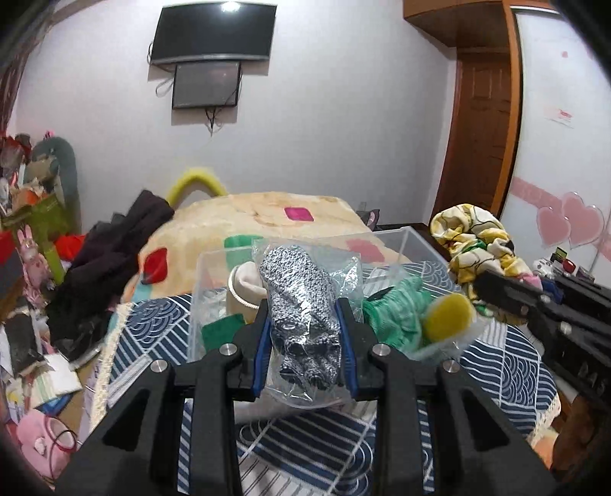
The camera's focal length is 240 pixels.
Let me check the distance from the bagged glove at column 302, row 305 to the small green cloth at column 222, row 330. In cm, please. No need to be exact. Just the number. 9
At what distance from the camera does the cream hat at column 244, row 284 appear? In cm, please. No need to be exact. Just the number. 17
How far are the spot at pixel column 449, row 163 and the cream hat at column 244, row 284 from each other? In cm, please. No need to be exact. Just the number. 233
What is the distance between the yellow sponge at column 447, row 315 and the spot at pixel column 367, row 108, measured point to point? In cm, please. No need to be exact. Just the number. 174
